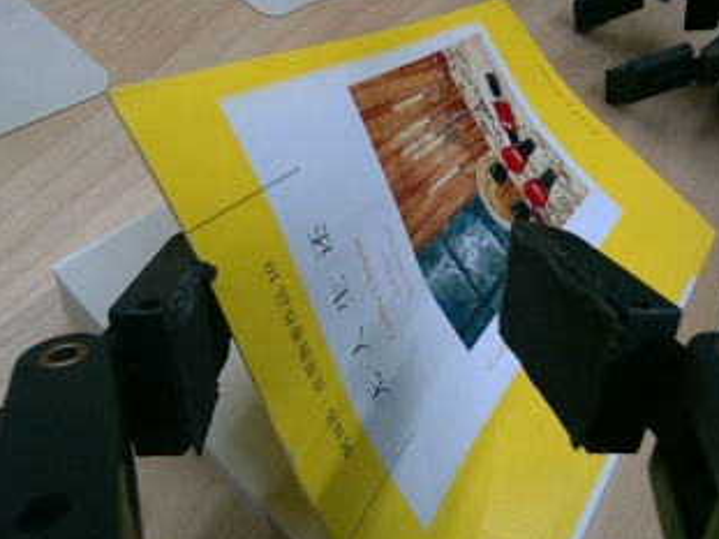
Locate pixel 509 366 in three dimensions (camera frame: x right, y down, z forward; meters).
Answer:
(0.048, 0.031, 0.162)

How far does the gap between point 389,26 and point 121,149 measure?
6.40 inches

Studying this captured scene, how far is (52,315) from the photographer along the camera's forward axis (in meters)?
0.14

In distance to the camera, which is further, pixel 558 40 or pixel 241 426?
pixel 558 40

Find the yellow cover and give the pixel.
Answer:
(389, 257)

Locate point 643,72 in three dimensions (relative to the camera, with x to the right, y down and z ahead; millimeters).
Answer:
(152, -105, 275)

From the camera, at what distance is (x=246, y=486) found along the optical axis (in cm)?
11.3

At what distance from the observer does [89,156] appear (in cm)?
16.7

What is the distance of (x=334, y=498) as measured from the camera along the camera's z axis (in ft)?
0.36

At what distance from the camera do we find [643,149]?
0.925 ft

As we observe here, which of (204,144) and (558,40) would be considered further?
(558,40)

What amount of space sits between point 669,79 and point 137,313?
31.0 centimetres

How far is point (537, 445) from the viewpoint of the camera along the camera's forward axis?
6.18 inches

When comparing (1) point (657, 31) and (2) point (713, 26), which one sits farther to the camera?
(1) point (657, 31)

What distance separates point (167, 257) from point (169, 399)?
2.6 centimetres

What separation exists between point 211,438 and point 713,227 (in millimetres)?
269

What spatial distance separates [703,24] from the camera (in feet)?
1.05

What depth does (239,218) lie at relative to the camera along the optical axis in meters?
0.10
